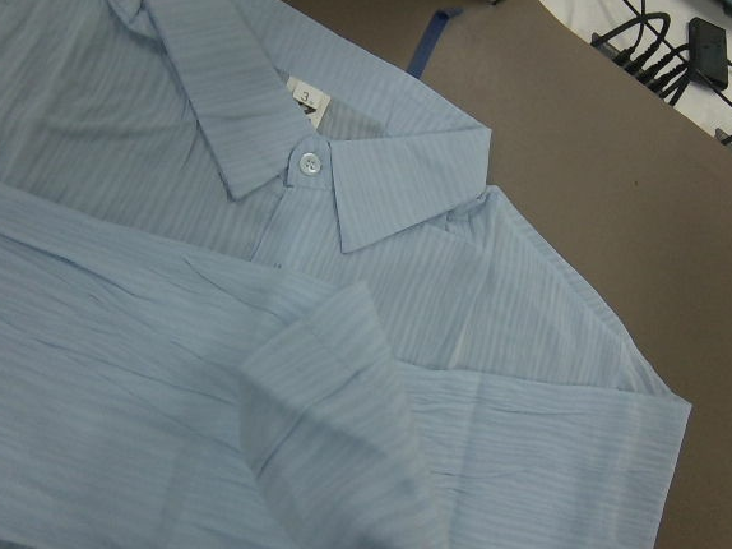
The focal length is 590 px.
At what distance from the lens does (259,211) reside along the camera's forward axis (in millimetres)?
315

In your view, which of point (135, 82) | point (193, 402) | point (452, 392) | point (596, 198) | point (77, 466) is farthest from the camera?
point (596, 198)

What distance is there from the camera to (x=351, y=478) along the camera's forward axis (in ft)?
0.618

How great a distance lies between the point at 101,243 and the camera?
28.2 cm

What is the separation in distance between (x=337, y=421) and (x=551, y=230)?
0.803ft

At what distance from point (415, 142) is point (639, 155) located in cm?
18.9

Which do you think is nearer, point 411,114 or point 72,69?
point 72,69

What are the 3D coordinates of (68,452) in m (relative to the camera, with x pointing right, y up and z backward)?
(-0.127, -0.076, -0.253)

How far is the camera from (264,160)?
1.048 feet

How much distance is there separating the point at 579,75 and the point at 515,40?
5.7 centimetres

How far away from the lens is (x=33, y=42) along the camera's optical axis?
28.5 cm

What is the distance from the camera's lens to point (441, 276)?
35.0cm

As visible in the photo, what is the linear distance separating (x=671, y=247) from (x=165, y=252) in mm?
350

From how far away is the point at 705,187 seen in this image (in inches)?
17.94

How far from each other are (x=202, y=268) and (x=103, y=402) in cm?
7.7

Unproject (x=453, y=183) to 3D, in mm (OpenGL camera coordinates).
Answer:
(52, 55, -357)

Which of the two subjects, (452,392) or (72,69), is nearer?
(72,69)

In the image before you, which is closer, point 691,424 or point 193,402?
point 193,402

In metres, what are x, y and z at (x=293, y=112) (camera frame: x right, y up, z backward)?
(-0.040, 0.089, -0.330)

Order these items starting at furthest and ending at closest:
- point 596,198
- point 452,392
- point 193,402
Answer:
1. point 596,198
2. point 452,392
3. point 193,402

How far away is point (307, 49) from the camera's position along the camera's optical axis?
34.0 cm

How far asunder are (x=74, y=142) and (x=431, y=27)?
0.731 feet

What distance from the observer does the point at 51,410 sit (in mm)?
256
